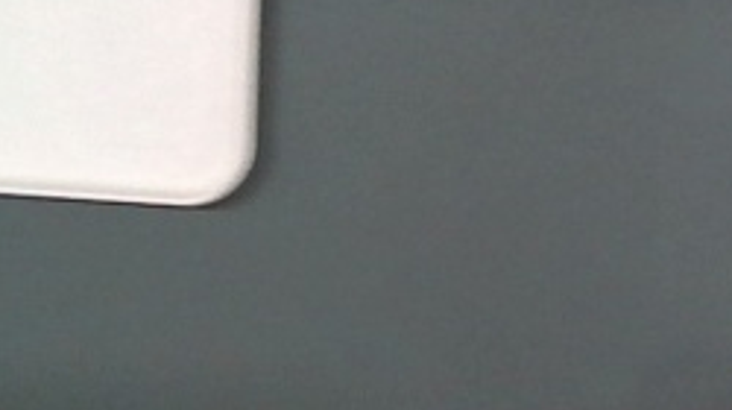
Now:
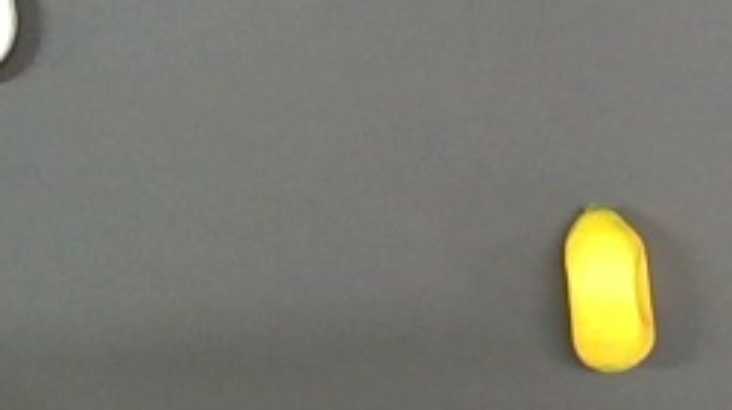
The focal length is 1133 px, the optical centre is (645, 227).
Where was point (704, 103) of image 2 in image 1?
out of view
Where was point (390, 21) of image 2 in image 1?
[618, 193]
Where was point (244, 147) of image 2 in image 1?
[456, 297]
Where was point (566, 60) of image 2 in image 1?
out of view
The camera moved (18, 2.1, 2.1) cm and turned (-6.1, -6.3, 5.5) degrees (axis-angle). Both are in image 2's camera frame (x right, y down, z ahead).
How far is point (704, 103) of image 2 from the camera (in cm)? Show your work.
In image 1: out of view, so can't triangulate
Depth by eye: about 59.7 cm
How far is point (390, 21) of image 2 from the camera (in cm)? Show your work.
In image 1: (618, 193)
Lens distortion: small
Without the rotation = (618, 193) rotated by (6.1, 6.3, -5.5) degrees = (734, 68)
Shift in x = 734 - 390 = 344 px
Pixels from centre = 734 - 645 = 89 px
Depth = (focal length * move right - pixels from centre * move ahead) / shift = (1133 * 18 - 89 * 2.1) / 344 = (20394 - 186.9) / 344 = 20207.1 / 344 = 58.7 cm
